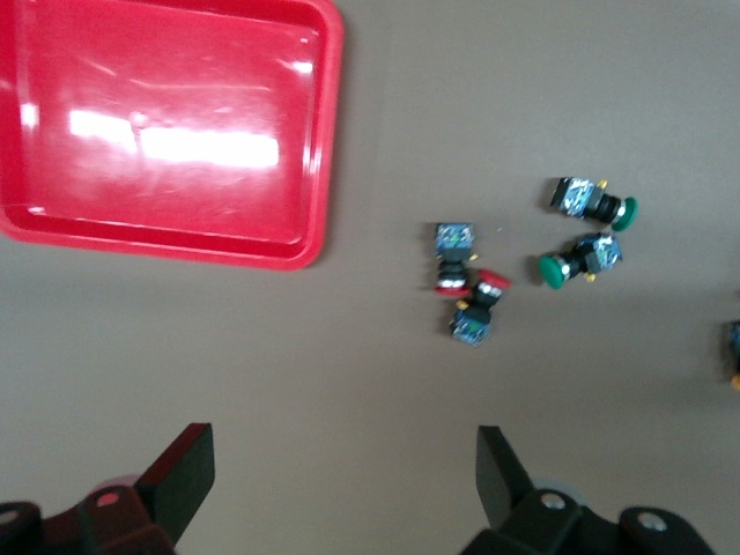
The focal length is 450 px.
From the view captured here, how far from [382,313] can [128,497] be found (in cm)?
40.3

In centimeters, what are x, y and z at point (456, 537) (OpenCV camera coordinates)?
(10.6, 32.9, 57.4)

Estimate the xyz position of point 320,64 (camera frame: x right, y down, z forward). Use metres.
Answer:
(-0.051, -0.212, 0.432)

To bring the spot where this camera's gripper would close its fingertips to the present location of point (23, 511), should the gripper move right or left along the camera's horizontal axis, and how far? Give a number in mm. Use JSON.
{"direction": "left", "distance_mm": 70}

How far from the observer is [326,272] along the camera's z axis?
49.2 cm

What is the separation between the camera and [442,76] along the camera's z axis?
45.1 centimetres

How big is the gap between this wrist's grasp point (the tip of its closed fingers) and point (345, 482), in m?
0.429

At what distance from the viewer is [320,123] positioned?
42.9cm

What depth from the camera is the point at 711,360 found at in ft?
1.744

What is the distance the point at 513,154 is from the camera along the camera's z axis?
0.471 meters

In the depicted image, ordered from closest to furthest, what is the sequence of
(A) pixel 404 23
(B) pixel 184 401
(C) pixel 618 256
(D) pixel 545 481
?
(A) pixel 404 23
(C) pixel 618 256
(B) pixel 184 401
(D) pixel 545 481

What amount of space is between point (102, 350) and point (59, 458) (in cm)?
15.2

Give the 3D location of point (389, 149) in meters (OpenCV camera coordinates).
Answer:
(0.016, -0.138, 0.466)

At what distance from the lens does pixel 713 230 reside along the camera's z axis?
1.627 feet

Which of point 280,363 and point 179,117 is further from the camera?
point 280,363

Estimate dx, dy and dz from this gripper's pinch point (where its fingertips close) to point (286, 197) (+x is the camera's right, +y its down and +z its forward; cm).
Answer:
(-8.2, -15.2, 30.7)

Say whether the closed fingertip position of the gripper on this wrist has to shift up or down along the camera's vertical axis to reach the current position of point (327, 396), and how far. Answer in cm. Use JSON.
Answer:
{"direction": "down", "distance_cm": 7.1}

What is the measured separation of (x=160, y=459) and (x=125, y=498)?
0.73 inches

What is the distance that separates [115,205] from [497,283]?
410 mm

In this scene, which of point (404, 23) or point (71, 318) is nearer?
point (404, 23)

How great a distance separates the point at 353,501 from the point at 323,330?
0.747 ft

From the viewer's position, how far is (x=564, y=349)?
523mm

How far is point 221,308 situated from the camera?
19.54 inches

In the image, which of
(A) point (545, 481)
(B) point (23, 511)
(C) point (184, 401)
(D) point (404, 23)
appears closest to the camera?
(B) point (23, 511)

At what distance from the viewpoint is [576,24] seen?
44.4cm

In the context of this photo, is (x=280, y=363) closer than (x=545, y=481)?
Yes

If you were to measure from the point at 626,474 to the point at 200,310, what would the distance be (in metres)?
0.558
